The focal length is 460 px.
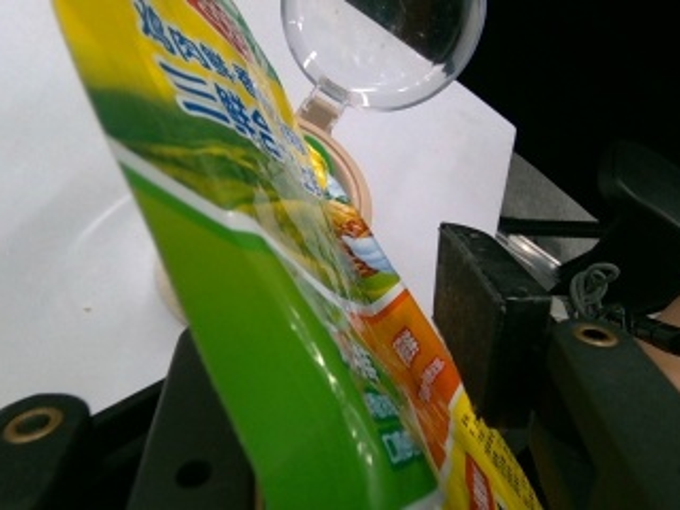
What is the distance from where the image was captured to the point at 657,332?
187 mm

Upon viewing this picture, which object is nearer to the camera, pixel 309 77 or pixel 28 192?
pixel 309 77

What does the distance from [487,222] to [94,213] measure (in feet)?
0.971

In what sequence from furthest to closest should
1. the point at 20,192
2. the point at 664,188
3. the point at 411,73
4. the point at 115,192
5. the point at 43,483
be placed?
the point at 664,188, the point at 115,192, the point at 20,192, the point at 411,73, the point at 43,483

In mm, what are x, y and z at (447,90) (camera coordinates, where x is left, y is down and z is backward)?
(-104, -161, -451)

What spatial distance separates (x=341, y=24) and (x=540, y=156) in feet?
4.124

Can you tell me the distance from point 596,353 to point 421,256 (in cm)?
27.3

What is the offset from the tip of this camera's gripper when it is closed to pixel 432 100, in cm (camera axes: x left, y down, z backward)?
(-7.9, -14.6, -32.0)

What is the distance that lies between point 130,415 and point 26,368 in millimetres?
170

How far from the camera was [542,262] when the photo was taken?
1.442 meters

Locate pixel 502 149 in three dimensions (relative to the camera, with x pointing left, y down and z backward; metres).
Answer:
(-0.156, -0.102, -0.448)

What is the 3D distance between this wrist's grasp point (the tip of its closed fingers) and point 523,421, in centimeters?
4.8

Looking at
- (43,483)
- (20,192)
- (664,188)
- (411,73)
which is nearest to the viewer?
(43,483)

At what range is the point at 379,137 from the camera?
377 mm

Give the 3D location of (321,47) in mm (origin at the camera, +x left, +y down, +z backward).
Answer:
(8, -88, -196)

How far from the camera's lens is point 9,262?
21.5cm

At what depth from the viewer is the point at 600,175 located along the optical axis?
36.7 cm

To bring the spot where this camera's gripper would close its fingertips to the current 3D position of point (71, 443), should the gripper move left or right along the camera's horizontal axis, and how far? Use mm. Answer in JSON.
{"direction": "left", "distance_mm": 40}

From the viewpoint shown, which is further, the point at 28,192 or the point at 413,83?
the point at 28,192

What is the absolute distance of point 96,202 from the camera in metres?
0.247

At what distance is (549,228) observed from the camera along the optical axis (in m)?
1.379

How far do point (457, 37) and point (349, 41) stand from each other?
0.044m

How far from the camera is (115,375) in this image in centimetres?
21.6

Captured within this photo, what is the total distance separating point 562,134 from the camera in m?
1.209

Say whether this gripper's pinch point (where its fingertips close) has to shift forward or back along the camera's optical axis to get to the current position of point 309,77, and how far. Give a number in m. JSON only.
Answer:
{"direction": "forward", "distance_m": 0.091}

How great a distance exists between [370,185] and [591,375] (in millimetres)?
291
